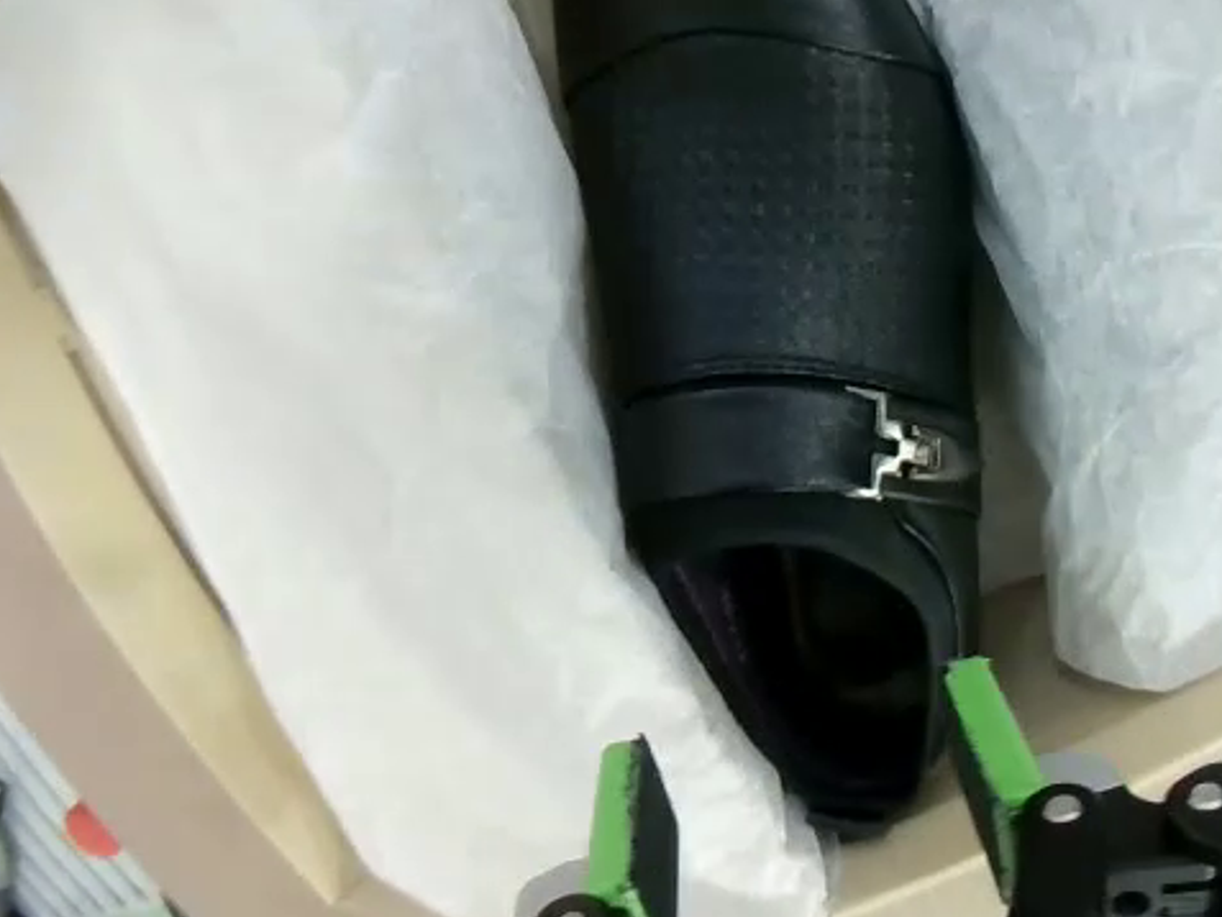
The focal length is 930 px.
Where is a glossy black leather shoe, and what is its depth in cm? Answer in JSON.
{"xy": [772, 154], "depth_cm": 19.3}
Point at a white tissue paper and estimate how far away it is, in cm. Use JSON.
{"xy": [277, 149], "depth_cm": 17.4}
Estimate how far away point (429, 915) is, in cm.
38.2
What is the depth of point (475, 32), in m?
0.167
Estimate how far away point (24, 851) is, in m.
0.527
